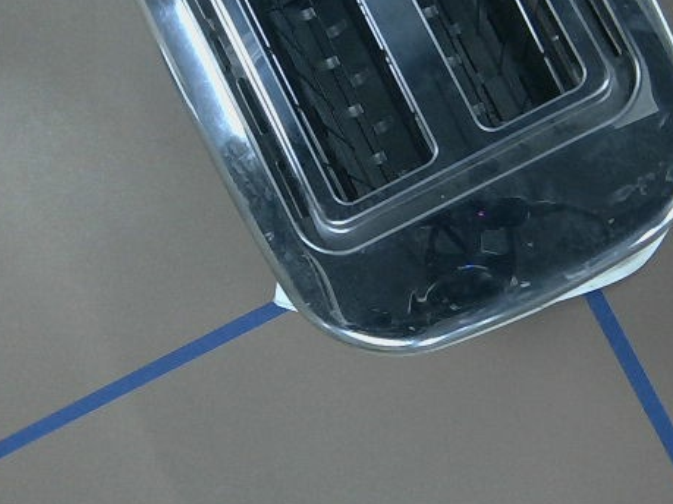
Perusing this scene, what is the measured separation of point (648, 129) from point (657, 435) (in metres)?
0.238

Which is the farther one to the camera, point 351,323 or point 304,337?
point 304,337

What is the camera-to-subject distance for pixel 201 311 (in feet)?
1.423

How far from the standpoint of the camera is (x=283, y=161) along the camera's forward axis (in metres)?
0.232

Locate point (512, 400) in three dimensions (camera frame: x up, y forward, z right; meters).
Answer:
(-0.087, 0.394, 0.103)

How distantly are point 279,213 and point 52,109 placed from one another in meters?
0.290

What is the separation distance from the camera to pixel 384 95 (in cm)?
31.8

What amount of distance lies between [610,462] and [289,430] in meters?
0.189

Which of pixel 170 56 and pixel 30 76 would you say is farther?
pixel 30 76

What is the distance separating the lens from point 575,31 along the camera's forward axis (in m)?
0.214

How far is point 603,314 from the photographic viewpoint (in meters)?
0.383

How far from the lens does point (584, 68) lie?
210 millimetres

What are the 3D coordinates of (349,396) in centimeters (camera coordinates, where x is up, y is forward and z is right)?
(-8.7, 41.4, 0.8)

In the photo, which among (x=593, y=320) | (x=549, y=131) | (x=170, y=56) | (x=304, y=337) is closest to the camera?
(x=549, y=131)

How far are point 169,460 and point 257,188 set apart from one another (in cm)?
26.7

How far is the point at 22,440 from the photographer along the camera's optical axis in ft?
1.504

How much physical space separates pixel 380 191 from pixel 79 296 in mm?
293

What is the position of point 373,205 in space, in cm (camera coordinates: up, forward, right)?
(1.5, 22.4, 1.2)

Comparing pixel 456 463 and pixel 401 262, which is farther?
pixel 456 463

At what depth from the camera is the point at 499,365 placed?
1.299 ft

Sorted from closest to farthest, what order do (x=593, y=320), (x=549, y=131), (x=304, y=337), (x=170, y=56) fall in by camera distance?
1. (x=549, y=131)
2. (x=170, y=56)
3. (x=593, y=320)
4. (x=304, y=337)

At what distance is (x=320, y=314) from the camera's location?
0.751 ft

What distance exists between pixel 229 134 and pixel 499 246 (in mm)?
99
